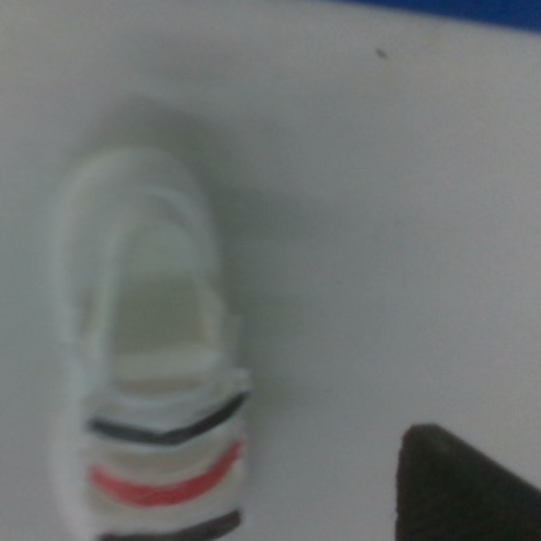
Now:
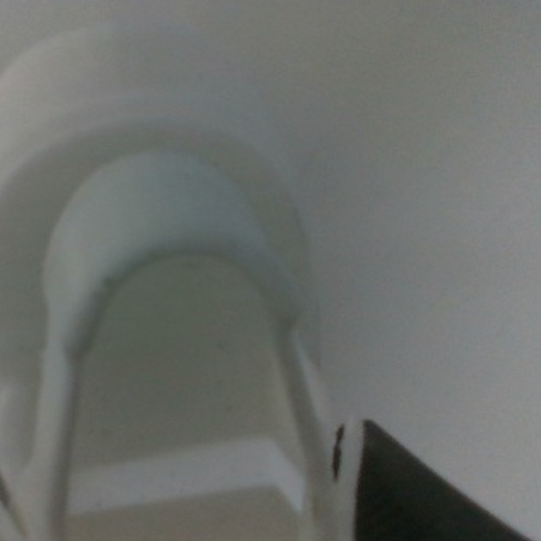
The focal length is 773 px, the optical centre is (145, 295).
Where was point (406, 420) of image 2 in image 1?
[324, 357]
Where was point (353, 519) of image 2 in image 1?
on the gripper
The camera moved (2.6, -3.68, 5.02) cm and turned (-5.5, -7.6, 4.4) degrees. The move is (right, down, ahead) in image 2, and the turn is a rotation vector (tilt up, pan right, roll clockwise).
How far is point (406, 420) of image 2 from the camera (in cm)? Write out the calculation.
Match in image 1: (324, 357)
Lens distortion: small
Corrected for the turn = (324, 357) rotated by (5.5, 7.6, -4.4) degrees = (437, 265)
Parallax in y = 265 - 420 = -155 px
Pixels from centre = 265 - 295 = -30 px
Depth = (focal length · move down - pixels from centre · move ahead) / parallax = (773 · (-3.68) - (-30) · 5.02) / (-155) = (-2844.64 - (-150.6)) / (-155) = -2694.04 / (-155) = 17.4 cm
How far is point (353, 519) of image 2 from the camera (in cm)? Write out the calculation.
Match in image 1: it moves with the camera, so can't triangulate
Depth ≈ 10.9 cm
